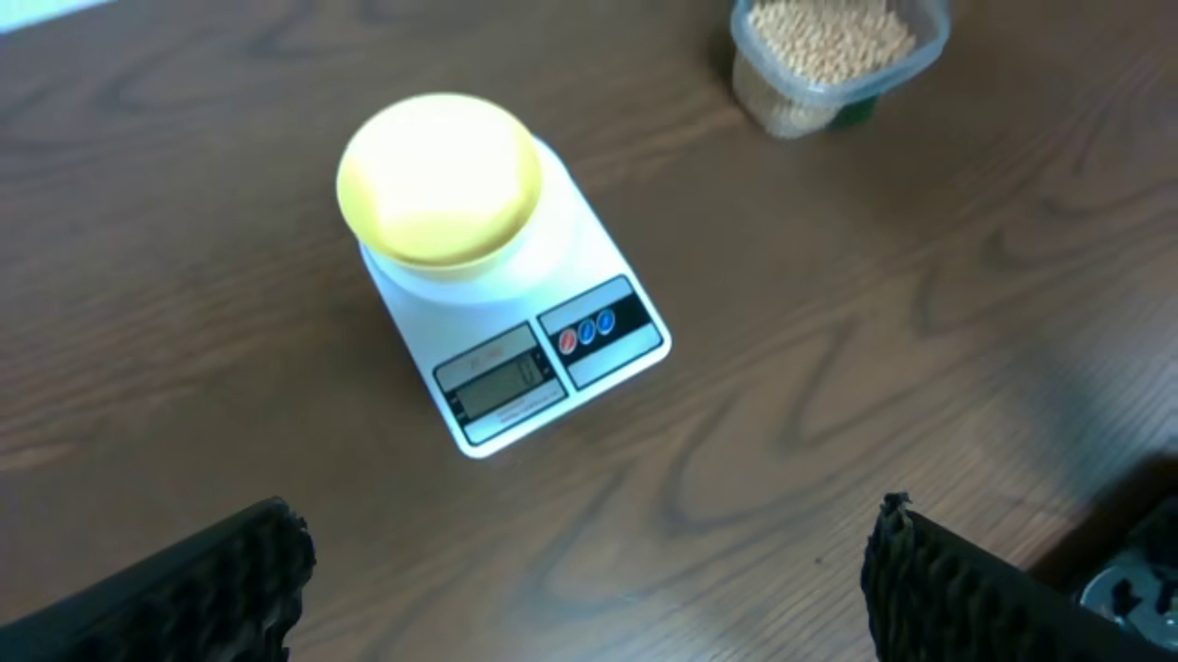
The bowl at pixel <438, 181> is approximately 11.3 centimeters in width.
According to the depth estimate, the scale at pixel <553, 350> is 38.0 centimeters from the camera.
